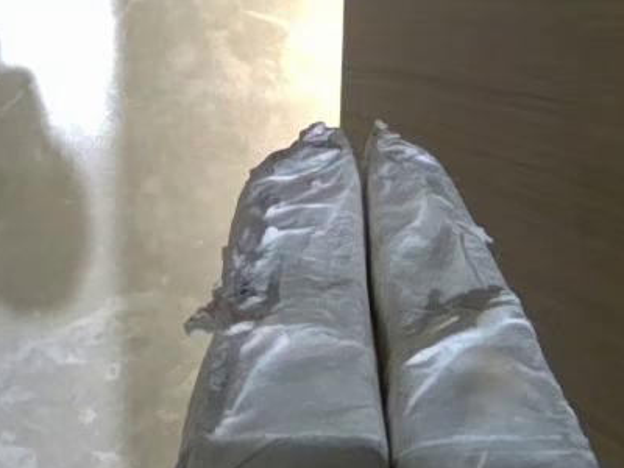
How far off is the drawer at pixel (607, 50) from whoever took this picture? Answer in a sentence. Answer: The depth is 24.7 centimeters.
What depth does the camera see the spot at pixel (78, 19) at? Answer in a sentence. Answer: It's about 59.4 centimeters away.
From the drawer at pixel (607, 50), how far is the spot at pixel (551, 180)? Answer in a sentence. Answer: I'd say 4.0 centimeters.
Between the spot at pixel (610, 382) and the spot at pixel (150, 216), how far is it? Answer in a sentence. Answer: I get 42.1 centimeters.
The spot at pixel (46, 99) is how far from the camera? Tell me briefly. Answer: 59.7 centimeters from the camera.
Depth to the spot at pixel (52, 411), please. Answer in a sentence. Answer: I'd say 63.8 centimeters.
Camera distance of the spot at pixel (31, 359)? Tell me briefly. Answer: 62.7 centimeters, roughly.
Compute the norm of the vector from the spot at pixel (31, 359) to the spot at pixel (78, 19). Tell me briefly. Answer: Around 21.2 centimeters, point to point.
